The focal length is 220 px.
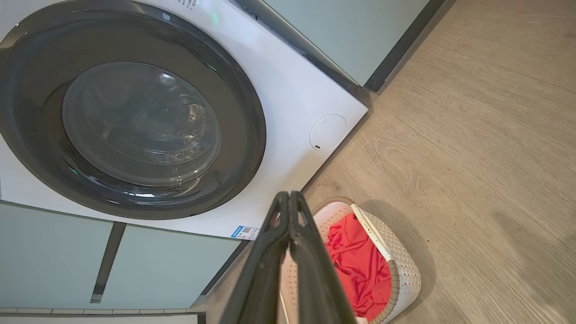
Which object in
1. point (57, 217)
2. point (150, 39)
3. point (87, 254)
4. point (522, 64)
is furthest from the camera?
point (87, 254)

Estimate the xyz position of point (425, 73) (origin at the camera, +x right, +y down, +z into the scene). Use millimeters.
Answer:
(350, -219, 546)

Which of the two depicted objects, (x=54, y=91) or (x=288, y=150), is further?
(x=288, y=150)

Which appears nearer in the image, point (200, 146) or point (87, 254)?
point (200, 146)

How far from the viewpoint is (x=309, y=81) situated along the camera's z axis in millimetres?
513

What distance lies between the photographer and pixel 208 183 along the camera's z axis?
0.582 metres

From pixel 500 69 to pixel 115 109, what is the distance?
2.512 feet

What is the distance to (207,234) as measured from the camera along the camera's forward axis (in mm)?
735

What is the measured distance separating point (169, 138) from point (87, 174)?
19.0 centimetres

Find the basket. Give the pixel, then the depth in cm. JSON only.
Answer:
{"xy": [401, 265], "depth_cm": 34.3}

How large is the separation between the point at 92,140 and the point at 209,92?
27.5 cm

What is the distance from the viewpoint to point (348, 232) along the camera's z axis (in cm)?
46.9

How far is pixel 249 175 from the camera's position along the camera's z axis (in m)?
0.578

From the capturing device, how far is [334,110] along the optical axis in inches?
22.83

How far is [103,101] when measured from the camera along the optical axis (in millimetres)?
424

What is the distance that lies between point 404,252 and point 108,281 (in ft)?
3.058

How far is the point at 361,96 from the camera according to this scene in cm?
60.3

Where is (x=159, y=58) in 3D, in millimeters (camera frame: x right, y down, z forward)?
(-216, -177, 379)
